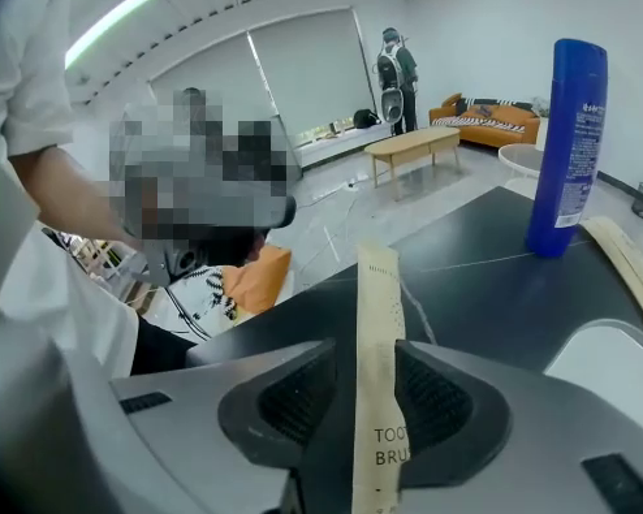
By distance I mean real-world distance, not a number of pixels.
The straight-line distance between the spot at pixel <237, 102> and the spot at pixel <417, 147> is 9.7 ft.
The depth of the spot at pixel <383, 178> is 6.9 ft.
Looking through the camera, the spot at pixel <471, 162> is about 5.8 ft away.
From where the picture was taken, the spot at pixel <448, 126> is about 6.9 ft away.
